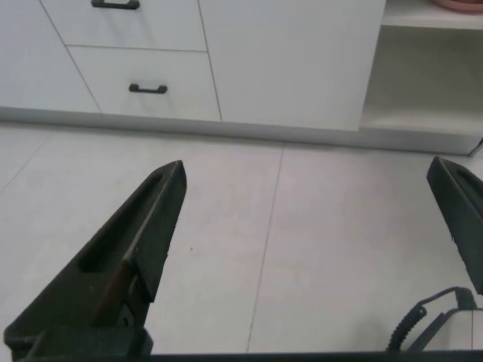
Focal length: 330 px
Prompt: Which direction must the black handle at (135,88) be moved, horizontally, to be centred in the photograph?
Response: Right

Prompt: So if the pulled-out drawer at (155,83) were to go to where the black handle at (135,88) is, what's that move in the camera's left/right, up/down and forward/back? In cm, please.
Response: Left 5.4 cm; down 1.2 cm; forward 0.2 cm

